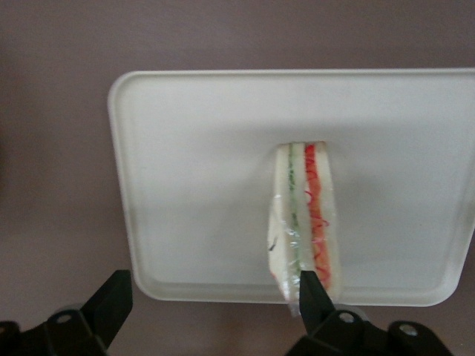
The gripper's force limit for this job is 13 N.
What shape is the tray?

The tray is a rectangle with rounded corners.

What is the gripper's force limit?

The force limit is 13 N.

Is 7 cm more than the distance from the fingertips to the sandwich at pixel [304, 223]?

no

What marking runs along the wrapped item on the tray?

It has a red stripe and a thinner green stripe running lengthwise.

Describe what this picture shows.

A wrapped sandwich lies on a white tray on a brownish surface, with black gripper fingers at the bottom edge.

